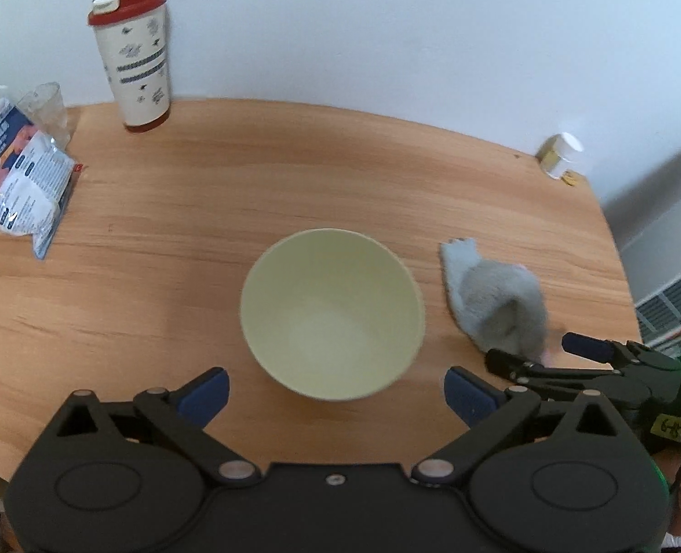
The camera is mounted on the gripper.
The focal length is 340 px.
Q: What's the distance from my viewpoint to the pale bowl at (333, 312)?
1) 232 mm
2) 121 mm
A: 1) 232 mm
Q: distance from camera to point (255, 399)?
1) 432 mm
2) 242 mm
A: 2) 242 mm
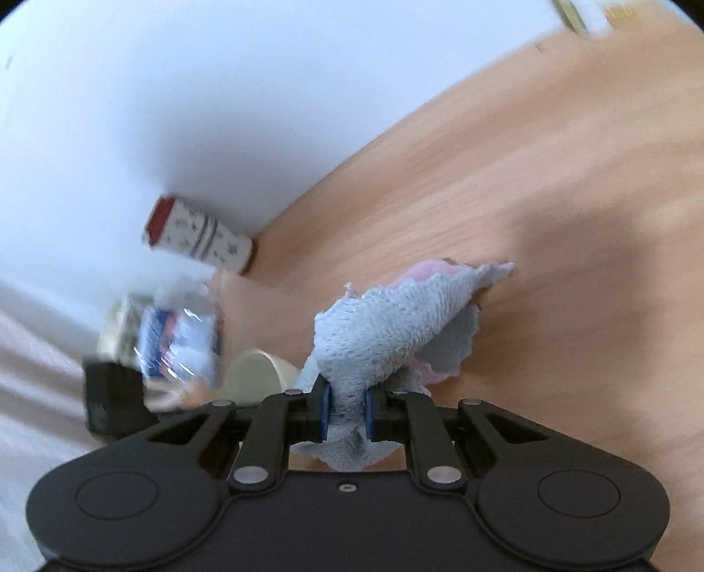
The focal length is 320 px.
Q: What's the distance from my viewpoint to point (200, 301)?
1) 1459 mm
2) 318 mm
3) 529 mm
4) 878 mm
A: 3) 529 mm
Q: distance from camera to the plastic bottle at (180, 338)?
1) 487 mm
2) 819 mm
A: 1) 487 mm
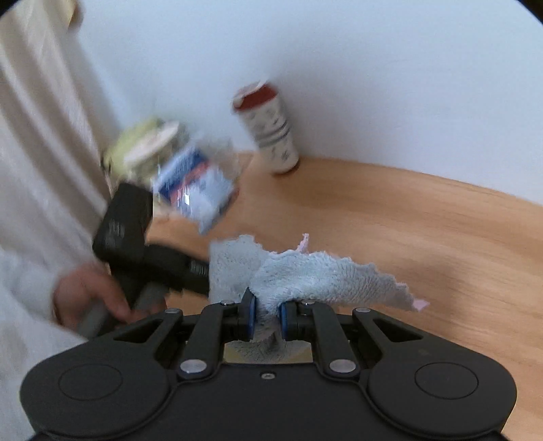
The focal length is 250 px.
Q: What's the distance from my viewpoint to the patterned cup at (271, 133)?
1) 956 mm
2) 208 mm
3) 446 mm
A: 3) 446 mm
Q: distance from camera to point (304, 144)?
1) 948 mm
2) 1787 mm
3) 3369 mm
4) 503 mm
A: 4) 503 mm
